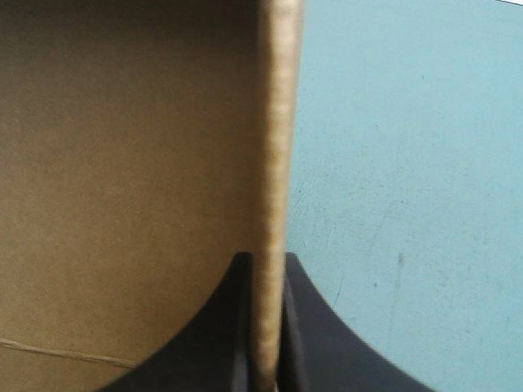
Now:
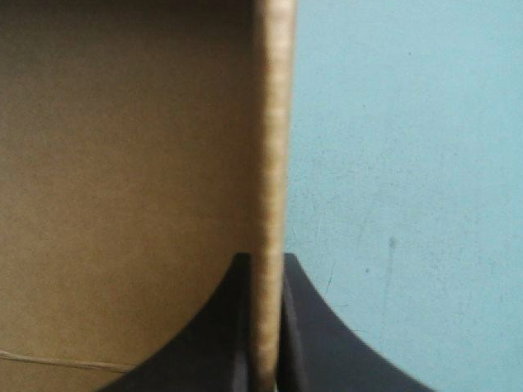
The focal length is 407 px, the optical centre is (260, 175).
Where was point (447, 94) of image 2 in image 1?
[458, 117]
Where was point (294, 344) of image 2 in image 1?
on the gripper
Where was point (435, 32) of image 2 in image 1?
[448, 58]
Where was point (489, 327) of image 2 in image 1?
[495, 347]
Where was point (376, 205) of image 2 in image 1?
[386, 221]
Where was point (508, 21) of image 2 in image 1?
[520, 49]
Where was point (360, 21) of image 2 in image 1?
[375, 45]
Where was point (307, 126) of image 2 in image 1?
[321, 143]
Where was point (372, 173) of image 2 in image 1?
[383, 191]
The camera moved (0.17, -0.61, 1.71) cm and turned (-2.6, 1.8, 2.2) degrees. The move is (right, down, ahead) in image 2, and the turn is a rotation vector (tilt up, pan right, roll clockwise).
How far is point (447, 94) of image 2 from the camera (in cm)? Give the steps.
In image 1: (458, 117)
Lens distortion: small
With the camera's turn undone = (458, 117) rotated by (2.6, -1.8, -2.2) degrees = (441, 92)
Shift in x = 441 - 447 = -6 px, too small to triangulate
Estimated depth: about 45.1 cm
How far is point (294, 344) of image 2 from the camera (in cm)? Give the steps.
In image 1: it moves with the camera, so can't triangulate
Estimated depth: about 7.7 cm
